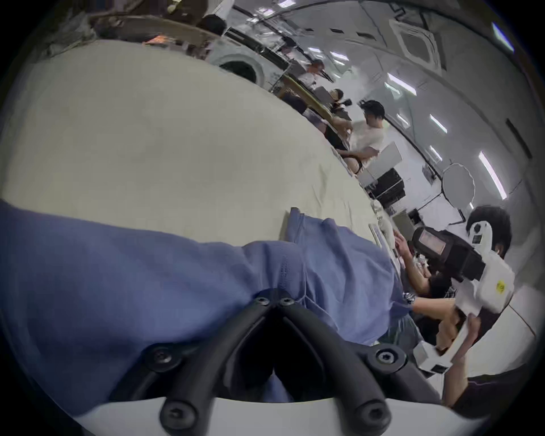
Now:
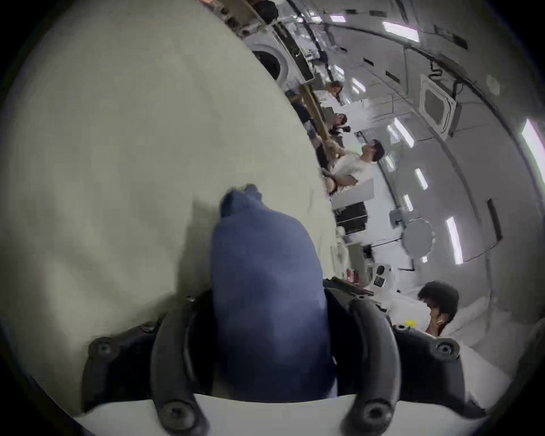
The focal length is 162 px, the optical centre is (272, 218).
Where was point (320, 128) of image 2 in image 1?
[321, 111]
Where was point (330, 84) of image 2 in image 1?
[311, 65]
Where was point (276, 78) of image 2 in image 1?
[255, 81]
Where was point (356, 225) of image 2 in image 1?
[395, 193]
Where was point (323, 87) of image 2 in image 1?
[305, 71]
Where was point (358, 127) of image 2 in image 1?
[358, 96]
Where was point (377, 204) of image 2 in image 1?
[407, 165]
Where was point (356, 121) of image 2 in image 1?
[354, 92]
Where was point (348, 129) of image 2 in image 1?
[349, 102]
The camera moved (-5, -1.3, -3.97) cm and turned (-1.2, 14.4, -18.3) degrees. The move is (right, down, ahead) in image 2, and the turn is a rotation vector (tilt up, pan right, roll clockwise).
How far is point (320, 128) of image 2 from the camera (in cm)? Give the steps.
In image 1: (321, 111)
Lens distortion: too large to triangulate
Estimated depth: about 143.4 cm
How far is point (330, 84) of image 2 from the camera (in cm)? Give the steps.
In image 1: (311, 65)
Lens distortion: too large to triangulate
Estimated depth: about 167.0 cm
